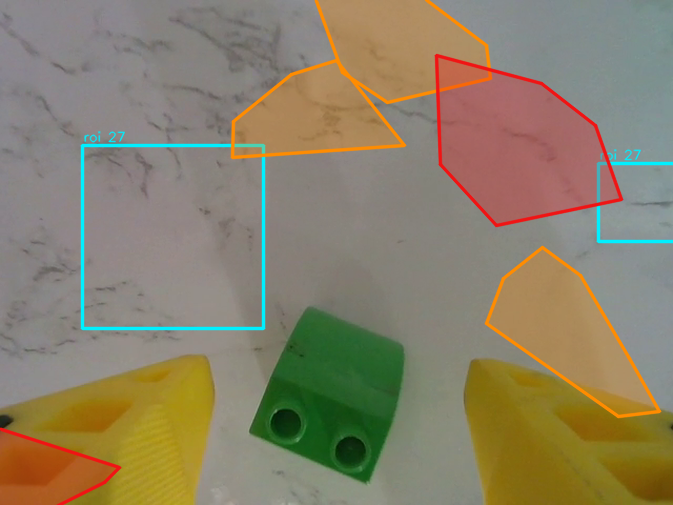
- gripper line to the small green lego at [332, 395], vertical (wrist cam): down: 5mm
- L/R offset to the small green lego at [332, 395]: left: 2mm
